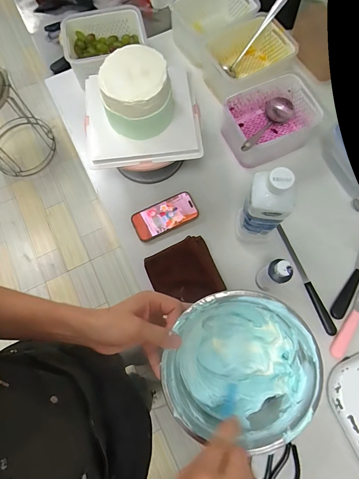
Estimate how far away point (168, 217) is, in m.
0.699
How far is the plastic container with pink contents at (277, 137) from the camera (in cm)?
72.5
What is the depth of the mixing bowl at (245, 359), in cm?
38.9
